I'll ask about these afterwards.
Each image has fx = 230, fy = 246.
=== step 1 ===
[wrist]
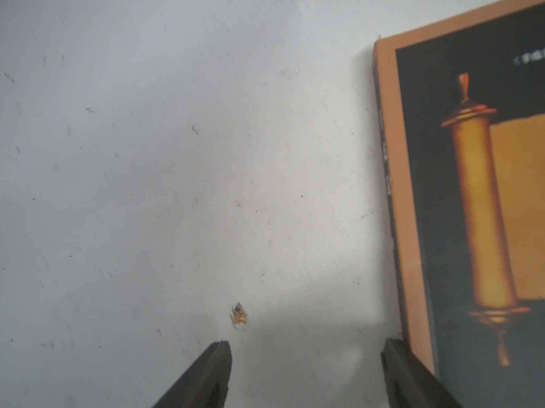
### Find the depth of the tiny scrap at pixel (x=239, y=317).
I'd estimate 11.1 centimetres.

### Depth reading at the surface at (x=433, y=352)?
Its depth is about 8.7 centimetres.

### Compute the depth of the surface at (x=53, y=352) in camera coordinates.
It's roughly 13.5 centimetres from the lens.

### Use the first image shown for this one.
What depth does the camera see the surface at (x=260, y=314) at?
Roughly 10.8 centimetres.

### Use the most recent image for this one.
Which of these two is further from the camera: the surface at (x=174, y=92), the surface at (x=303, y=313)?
Looks like the surface at (x=174, y=92).

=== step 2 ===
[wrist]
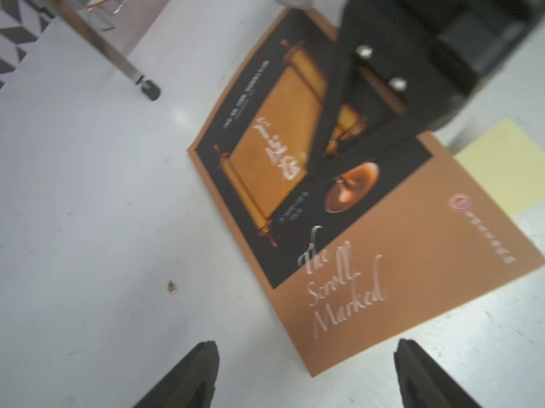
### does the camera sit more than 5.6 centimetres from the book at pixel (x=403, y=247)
yes

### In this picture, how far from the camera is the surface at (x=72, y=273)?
That's 24.4 centimetres.

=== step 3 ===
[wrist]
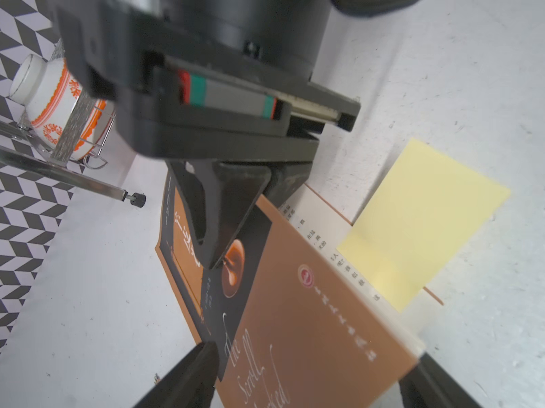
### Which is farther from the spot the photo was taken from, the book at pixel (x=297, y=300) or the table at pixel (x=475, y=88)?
The more distant is the table.

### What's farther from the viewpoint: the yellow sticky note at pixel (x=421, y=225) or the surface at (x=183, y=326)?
That would be the surface at (x=183, y=326).

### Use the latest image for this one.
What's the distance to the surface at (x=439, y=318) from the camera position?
The surface at (x=439, y=318) sits about 11.9 centimetres away.

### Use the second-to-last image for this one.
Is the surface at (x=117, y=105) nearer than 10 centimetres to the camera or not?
no

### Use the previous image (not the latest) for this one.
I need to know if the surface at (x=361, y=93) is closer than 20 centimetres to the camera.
yes

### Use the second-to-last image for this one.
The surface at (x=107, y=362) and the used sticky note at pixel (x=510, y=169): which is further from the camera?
The more distant is the surface at (x=107, y=362).

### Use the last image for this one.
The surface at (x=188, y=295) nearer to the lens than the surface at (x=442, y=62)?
no

